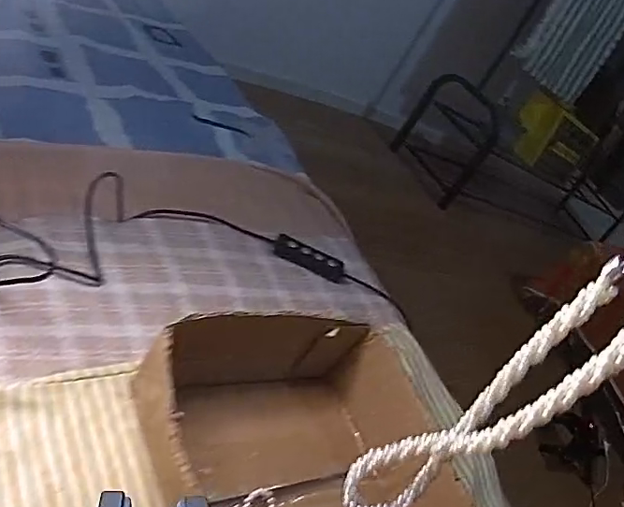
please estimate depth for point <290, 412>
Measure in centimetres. approximately 37.9 cm
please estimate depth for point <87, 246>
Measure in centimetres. approximately 41.0 cm
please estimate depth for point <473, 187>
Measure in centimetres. approximately 222.7 cm
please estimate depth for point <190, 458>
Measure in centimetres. approximately 31.1 cm
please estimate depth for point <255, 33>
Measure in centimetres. approximately 180.1 cm
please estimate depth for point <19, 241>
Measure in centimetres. approximately 37.8 cm
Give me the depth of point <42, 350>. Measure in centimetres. approximately 32.1 cm
